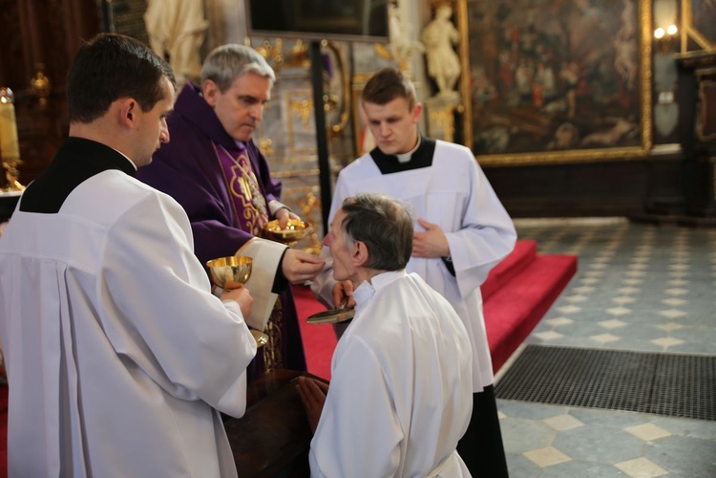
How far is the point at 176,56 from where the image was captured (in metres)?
7.07

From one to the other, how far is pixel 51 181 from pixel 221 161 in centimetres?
123

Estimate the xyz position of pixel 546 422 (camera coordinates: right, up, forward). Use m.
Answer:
(1.15, -1.11, 4.07)

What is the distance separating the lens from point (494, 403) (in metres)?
3.03

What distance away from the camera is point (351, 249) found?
2.09m

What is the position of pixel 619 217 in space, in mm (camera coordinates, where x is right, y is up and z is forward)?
(5026, 413, 12867)

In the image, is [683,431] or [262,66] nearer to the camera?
[262,66]

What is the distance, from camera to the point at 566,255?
28.0 feet

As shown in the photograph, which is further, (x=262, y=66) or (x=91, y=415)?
(x=262, y=66)

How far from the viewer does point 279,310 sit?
2926 millimetres

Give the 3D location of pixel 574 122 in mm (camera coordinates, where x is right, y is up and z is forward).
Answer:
(4307, 2310, 13312)

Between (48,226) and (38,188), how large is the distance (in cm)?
12

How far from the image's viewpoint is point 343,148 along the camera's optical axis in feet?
30.9

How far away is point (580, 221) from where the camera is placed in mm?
13125

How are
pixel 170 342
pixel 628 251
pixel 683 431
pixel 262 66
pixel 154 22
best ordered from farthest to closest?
pixel 628 251, pixel 154 22, pixel 683 431, pixel 262 66, pixel 170 342

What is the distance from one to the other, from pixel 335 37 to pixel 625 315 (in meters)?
3.83

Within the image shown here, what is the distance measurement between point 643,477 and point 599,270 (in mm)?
5279

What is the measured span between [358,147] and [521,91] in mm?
5811

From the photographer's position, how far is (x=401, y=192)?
3059 mm

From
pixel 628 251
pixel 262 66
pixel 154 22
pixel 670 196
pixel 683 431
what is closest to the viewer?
pixel 262 66

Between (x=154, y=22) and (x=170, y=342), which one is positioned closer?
(x=170, y=342)

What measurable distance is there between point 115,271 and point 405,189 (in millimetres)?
1744

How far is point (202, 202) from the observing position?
2.62 meters
